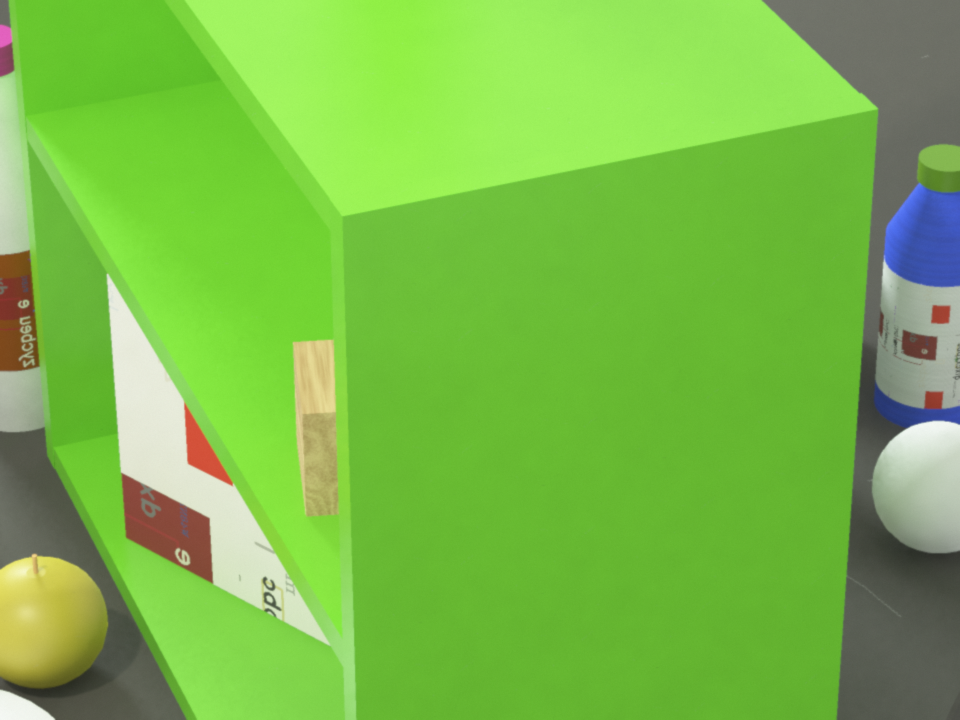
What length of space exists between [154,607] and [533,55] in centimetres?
48.8

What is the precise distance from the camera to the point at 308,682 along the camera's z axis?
1.69 m

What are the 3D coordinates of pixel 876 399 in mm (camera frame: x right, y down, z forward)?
(223, 22, 1916)

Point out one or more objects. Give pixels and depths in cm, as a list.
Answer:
- ball (921, 487): 175.9 cm

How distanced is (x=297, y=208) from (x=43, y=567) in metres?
0.22

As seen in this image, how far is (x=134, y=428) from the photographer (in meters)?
1.74

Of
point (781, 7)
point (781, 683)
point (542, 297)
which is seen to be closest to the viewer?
point (542, 297)

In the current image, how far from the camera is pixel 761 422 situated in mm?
1381

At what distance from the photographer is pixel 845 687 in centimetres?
170.4

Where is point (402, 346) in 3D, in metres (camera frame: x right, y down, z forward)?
(-0.029, -0.005, 1.294)

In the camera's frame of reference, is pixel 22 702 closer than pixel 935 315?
Yes

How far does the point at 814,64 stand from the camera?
1.35 m

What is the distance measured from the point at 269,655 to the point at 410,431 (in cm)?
41.4

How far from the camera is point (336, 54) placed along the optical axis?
1.36 metres

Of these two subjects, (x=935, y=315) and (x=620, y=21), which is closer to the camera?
(x=620, y=21)

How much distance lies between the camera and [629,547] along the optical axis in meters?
1.39

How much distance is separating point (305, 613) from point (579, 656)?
32.9 cm

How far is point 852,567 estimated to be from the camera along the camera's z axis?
1.79m
